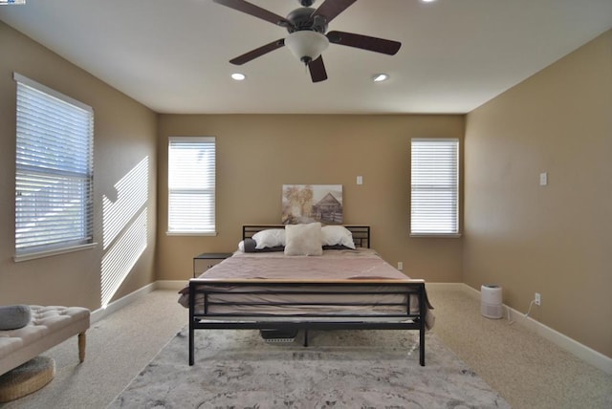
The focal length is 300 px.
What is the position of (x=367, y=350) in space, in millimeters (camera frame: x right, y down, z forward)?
(523, 1237, 2518)

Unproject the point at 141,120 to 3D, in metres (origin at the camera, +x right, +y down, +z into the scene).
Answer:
(-2.20, -1.12, 3.96)

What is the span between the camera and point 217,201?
4.37 m

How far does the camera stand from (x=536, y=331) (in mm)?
2912

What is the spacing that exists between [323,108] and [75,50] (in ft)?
8.90

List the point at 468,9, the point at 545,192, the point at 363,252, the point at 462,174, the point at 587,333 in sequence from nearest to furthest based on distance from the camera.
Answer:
1. the point at 468,9
2. the point at 587,333
3. the point at 545,192
4. the point at 363,252
5. the point at 462,174

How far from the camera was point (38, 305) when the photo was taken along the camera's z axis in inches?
99.3

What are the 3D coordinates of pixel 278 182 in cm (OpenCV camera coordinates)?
(-40, -32, 437)

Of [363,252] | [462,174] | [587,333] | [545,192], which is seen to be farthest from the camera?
[462,174]

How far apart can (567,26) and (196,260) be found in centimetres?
456

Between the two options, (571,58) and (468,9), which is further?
(571,58)

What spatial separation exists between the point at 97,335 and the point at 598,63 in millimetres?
4920

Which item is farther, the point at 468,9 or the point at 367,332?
the point at 367,332

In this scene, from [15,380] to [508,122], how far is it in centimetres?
488

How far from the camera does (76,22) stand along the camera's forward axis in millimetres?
2189

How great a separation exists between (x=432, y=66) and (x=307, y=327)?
262 cm

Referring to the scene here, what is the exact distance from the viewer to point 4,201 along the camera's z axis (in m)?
2.25

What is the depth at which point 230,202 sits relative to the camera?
438 centimetres

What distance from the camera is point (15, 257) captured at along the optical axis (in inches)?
91.0

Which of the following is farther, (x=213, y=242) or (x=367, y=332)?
(x=213, y=242)

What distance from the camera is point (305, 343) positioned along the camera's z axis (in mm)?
2572

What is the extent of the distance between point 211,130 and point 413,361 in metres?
3.83

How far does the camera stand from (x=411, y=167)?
4.38m
